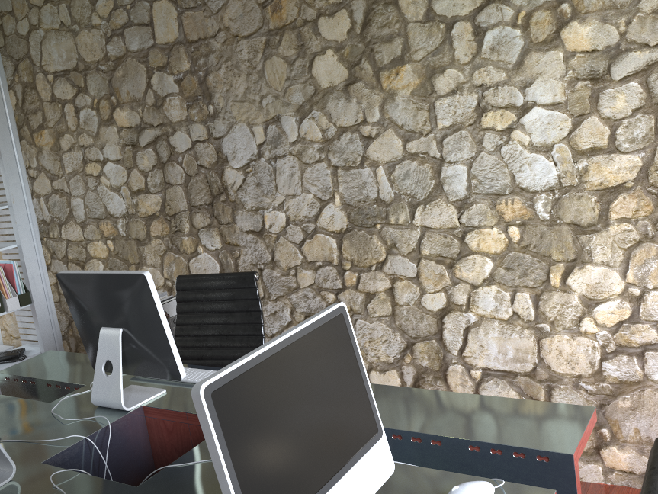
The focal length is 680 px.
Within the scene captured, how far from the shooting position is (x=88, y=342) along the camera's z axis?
2587 millimetres

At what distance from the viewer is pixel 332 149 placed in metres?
3.11

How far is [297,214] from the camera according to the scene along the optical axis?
3.31m

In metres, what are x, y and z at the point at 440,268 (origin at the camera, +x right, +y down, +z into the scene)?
(0.49, 0.09, 2.95)

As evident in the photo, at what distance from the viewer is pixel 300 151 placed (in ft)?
10.5

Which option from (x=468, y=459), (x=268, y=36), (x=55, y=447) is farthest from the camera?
(x=268, y=36)

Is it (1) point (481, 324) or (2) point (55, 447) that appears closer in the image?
(2) point (55, 447)

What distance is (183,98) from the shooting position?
353 centimetres

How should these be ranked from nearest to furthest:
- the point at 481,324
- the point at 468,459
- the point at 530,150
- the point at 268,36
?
the point at 468,459 < the point at 530,150 < the point at 481,324 < the point at 268,36

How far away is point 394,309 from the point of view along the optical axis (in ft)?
10.3

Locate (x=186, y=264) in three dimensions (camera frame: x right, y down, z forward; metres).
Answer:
(-0.80, 0.09, 3.81)

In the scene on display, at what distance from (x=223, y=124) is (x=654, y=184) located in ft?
6.66

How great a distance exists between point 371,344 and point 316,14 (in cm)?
155

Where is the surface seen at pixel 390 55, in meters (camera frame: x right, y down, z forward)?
(0.26, -0.82, 2.83)

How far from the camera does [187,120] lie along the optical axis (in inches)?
140

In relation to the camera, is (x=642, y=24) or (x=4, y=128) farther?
(x=4, y=128)

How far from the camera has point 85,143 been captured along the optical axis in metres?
4.04

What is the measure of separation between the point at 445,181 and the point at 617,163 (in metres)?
0.69

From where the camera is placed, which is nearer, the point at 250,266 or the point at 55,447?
the point at 55,447

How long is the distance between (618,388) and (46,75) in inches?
141

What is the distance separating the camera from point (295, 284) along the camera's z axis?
11.2 ft

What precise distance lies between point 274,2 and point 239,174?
869mm

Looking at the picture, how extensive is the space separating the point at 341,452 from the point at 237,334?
5.19 ft
